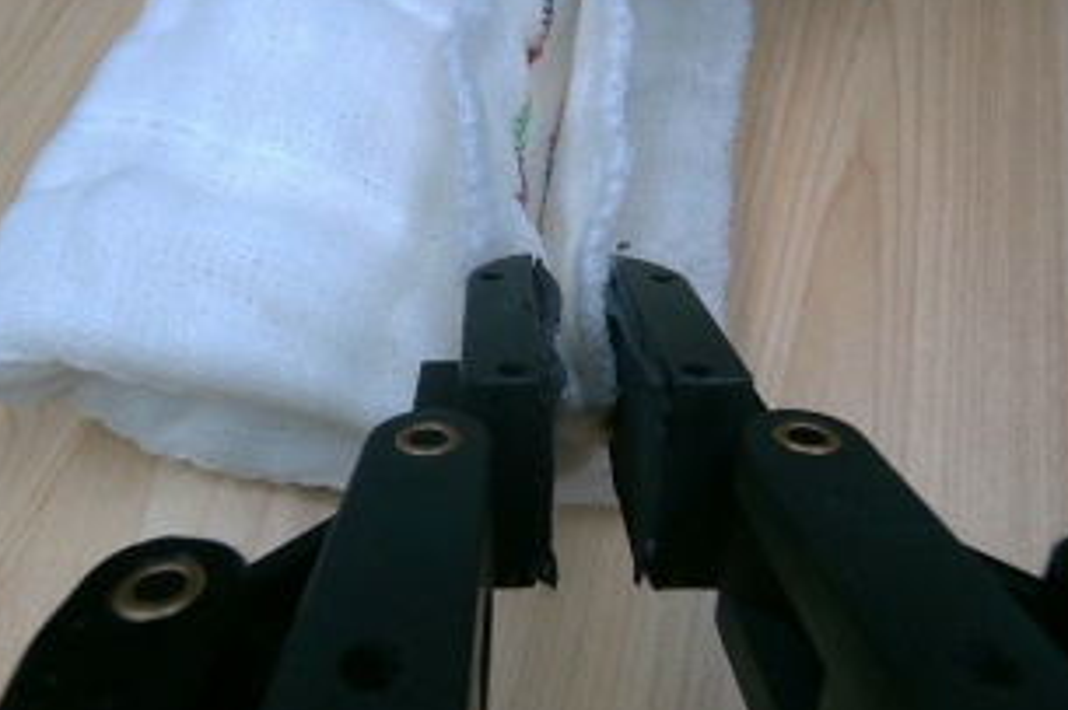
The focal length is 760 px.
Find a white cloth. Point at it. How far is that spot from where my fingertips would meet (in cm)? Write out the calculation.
Where the fingertips would meet: pixel (587, 386), depth ≈ 11.2 cm
White cloth: pixel (397, 103), depth ≈ 14.1 cm
Ahead = object depth - fingertip depth = 14.1 - 11.2 = 2.9 cm
Right of the fingertips ≈ -3.3 cm
Down from the fingertips ≈ -5.1 cm
Straight-line distance = √(ahead² + right² + down²) = √(2.9² + (-3.3)² + (-5.1)²) = 6.7 cm
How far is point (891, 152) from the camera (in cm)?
15.9
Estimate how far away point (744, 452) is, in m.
0.074
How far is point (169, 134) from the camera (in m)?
0.135
